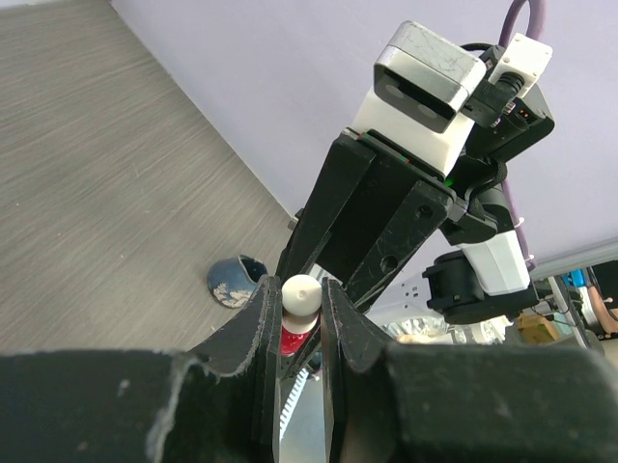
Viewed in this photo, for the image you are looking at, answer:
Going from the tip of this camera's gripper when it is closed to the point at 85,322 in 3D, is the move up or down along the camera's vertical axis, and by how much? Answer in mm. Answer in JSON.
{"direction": "down", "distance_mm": 107}

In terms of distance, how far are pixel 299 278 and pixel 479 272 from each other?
1.310 ft

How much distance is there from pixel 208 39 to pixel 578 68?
68.0 cm

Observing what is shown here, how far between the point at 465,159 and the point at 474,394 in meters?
0.263

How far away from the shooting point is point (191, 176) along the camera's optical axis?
0.755m

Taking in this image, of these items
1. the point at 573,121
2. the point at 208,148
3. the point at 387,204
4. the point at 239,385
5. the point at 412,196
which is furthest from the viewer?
the point at 208,148

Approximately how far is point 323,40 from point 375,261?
2.068ft

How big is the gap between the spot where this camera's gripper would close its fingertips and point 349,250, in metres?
0.091

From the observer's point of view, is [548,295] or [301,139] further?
[548,295]

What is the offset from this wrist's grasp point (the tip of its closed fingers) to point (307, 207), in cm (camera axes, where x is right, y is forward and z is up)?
(0.2, 6.0, 3.2)

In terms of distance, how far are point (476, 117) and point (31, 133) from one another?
64.0 cm

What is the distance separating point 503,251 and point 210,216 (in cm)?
53.2

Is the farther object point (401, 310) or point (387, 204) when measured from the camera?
point (401, 310)

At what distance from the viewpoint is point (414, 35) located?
159 millimetres

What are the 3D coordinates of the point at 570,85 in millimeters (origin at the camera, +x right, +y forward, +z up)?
(425, 612, 242)

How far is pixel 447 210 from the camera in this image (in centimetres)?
18.6

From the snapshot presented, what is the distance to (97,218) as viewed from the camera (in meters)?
0.591

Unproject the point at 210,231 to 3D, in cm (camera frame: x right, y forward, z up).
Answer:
(-19.3, 73.9, 0.5)

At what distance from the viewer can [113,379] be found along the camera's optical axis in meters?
0.032

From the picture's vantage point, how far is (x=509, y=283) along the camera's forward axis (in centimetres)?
46.6

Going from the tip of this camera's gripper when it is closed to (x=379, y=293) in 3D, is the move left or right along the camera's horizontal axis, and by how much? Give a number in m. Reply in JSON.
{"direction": "right", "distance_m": 0.044}

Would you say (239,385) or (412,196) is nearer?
(239,385)

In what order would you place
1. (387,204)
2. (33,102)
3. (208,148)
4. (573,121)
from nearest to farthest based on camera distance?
(387,204) < (33,102) < (573,121) < (208,148)

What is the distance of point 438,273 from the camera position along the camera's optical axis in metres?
0.551

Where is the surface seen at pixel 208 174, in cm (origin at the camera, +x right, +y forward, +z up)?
(-21.1, 78.6, 12.3)

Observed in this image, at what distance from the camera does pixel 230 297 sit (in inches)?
26.67

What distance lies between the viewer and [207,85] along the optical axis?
842mm
